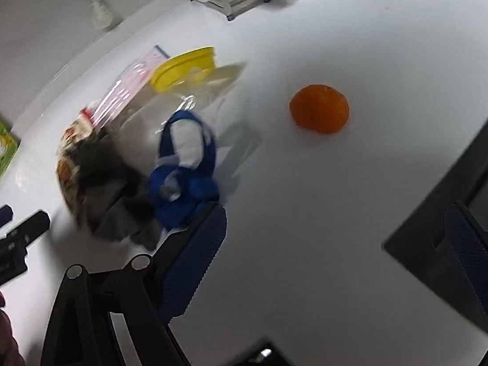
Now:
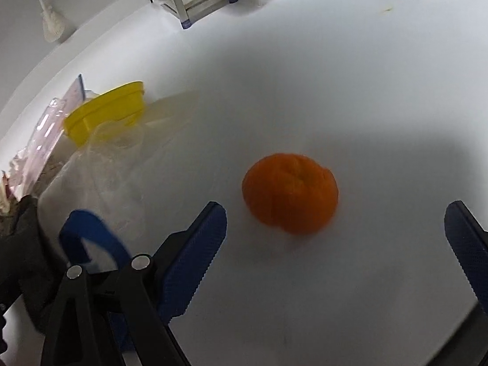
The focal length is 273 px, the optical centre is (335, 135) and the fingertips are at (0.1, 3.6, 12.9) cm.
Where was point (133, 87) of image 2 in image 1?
[207, 50]
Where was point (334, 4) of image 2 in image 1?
[345, 4]
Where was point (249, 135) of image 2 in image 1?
[286, 89]
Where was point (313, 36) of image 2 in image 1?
[330, 27]
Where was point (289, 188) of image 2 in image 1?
[321, 99]
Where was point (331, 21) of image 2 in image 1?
[343, 17]
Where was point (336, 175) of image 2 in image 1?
[348, 104]
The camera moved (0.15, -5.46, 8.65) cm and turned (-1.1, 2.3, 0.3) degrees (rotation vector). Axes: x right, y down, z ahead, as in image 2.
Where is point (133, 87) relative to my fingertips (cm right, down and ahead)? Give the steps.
In image 1: (207, 50)
Lens distortion: too large to triangulate
Depth by eye ~ 14.1 cm
Right of the camera ~ -13.3 cm
Down from the camera ~ -3.2 cm
Offset = (right, down, depth) - fingertips = (-13.3, -3.2, 14.1) - (0.1, 3.6, 12.9) = (-13.4, -6.8, 1.2) cm
Is that point where the fingertips would close? no
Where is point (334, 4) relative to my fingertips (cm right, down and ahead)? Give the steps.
In image 1: (345, 4)
Lens distortion: too large to triangulate
Depth by eye ~ 27.6 cm
Right of the camera ~ -0.2 cm
Down from the camera ~ -14.5 cm
Offset = (right, down, depth) - fingertips = (-0.2, -14.5, 27.6) - (0.1, 3.6, 12.9) = (-0.3, -18.1, 14.7) cm
Is that point where the fingertips would close? no
